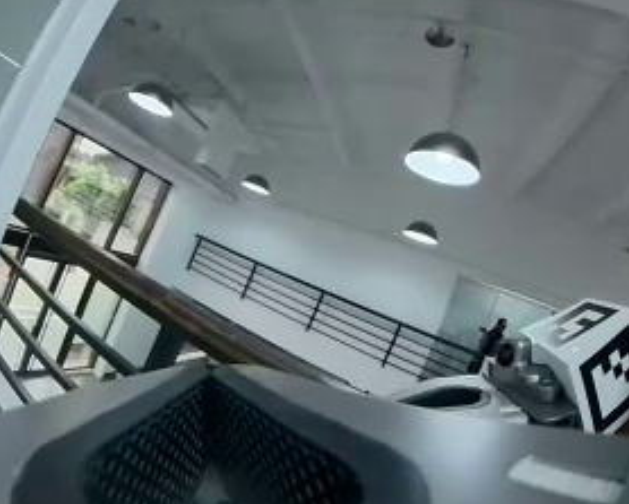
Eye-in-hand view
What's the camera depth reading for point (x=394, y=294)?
6.48 meters
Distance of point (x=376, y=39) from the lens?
2.93 meters
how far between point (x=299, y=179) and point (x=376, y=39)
3.68 meters
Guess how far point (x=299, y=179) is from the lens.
6.44 meters
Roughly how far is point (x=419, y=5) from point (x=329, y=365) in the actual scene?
5.70 meters
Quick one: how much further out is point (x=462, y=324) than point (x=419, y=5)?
4.16 meters
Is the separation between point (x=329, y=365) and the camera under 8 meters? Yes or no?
yes
